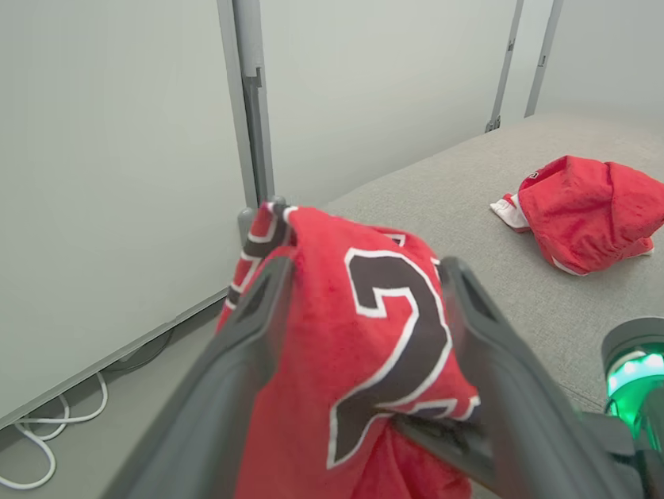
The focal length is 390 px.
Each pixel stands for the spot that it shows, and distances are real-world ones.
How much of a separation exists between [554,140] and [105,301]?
2.972 ft

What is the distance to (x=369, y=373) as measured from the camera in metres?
0.103

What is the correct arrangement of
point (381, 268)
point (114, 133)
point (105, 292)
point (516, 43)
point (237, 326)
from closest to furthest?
1. point (237, 326)
2. point (381, 268)
3. point (114, 133)
4. point (105, 292)
5. point (516, 43)

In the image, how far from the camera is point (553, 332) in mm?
365

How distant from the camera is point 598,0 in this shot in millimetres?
1070

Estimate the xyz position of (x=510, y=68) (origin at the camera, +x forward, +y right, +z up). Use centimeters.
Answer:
(138.1, 67.8, 68.9)

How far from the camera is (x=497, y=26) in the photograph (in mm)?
1204

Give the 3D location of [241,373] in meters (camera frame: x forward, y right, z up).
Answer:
(0.076, -0.017, -0.023)

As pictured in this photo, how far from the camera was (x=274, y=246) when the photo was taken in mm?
117

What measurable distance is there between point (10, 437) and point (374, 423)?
0.822 metres

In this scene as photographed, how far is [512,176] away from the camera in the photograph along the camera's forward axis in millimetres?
614

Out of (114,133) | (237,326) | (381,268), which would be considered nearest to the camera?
(237,326)

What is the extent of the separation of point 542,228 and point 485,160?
0.308 m

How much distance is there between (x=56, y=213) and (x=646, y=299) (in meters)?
0.757

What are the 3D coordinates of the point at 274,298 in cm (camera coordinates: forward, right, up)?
(9.1, -1.3, -1.1)

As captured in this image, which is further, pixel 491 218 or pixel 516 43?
pixel 516 43

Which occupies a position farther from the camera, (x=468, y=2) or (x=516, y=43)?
(x=516, y=43)

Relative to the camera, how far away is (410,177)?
0.656 metres

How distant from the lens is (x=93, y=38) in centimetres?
52.0

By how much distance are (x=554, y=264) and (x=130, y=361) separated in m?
0.777

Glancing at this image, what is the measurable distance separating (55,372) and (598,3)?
164.4cm

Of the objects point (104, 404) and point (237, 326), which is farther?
point (104, 404)

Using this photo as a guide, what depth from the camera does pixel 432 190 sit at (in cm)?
59.5
